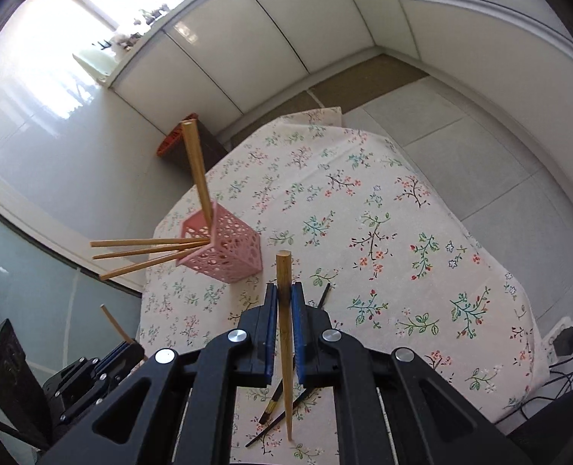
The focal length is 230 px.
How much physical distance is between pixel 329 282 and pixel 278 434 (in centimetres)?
20.4

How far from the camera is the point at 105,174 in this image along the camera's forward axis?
0.66 metres

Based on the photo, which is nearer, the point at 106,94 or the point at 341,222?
the point at 341,222

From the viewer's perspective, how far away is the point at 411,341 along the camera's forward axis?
0.623 ft

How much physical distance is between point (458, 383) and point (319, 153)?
15.51 inches

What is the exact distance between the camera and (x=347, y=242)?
0.926 ft

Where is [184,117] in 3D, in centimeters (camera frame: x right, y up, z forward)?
(-53.3, 60.8, 103.6)

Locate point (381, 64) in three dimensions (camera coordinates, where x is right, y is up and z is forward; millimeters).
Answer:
(477, 842, 874)

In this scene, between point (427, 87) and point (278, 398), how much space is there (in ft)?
3.42

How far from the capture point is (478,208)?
420mm

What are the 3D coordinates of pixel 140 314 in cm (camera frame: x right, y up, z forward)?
(-38.7, -21.6, 50.3)

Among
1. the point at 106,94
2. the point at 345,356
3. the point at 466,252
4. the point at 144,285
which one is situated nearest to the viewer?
the point at 345,356

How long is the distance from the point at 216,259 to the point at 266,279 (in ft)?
0.25

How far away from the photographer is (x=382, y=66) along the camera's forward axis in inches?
33.97

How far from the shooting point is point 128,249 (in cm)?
65.8

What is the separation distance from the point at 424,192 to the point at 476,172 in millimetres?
398

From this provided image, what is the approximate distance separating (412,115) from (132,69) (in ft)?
4.07

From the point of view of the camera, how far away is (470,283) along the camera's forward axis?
179mm

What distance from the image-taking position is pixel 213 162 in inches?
40.76

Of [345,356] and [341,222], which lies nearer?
[345,356]

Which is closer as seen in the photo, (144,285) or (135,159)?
(144,285)

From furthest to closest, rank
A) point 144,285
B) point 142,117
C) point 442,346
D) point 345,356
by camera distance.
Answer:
point 142,117 > point 144,285 > point 442,346 > point 345,356

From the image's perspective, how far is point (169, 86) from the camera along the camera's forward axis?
0.87m
